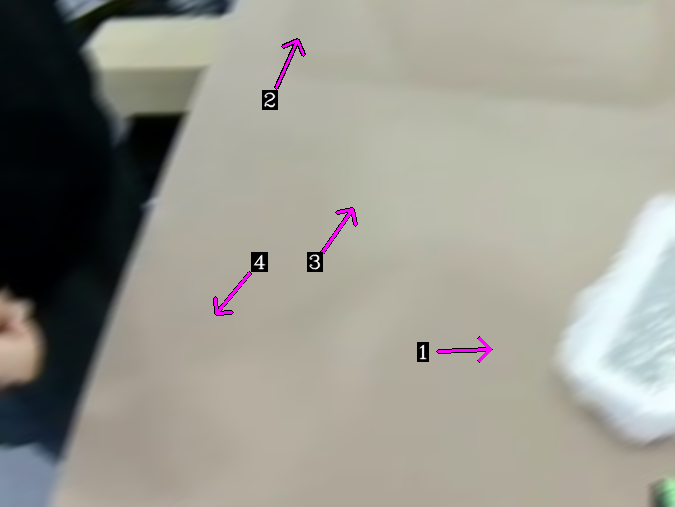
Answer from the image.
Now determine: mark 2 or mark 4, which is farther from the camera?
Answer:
Mark 2
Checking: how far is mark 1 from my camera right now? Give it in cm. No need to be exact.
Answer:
53 cm
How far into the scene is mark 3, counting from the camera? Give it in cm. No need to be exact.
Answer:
61 cm
